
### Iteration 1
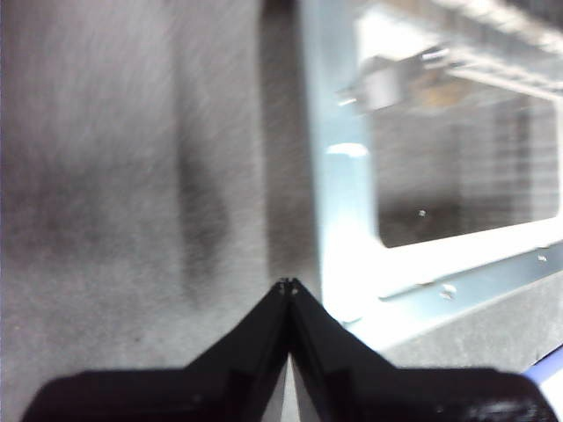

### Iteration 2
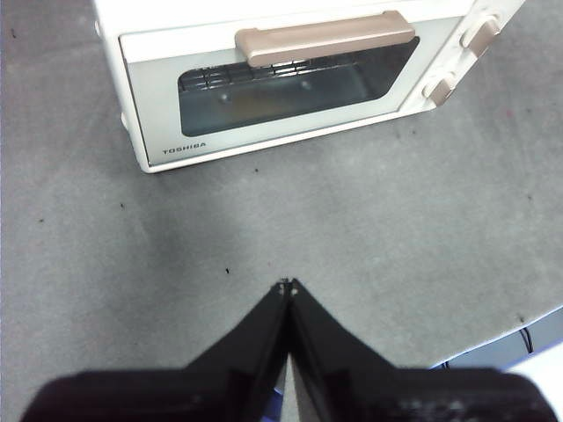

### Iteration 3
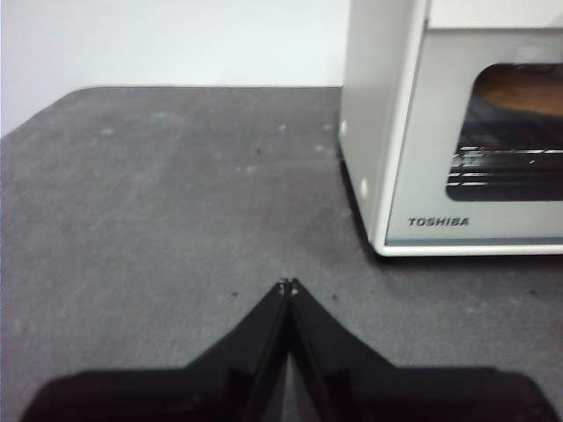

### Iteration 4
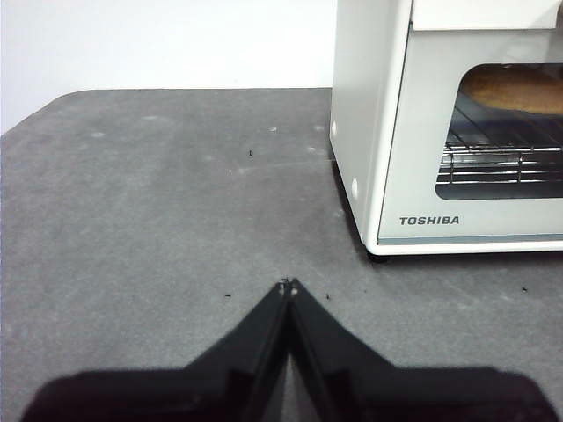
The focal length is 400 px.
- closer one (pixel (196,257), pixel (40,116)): pixel (196,257)
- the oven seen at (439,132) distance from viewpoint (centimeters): 23.4
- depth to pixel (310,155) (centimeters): 47.7
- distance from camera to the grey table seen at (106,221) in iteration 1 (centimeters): 14.9
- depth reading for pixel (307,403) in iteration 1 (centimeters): 9.3
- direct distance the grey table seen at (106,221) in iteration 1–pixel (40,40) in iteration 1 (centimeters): 6.5
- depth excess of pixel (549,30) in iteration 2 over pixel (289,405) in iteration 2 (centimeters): 29.0
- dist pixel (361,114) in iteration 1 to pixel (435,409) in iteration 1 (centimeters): 13.3
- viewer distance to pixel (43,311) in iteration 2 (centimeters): 34.9
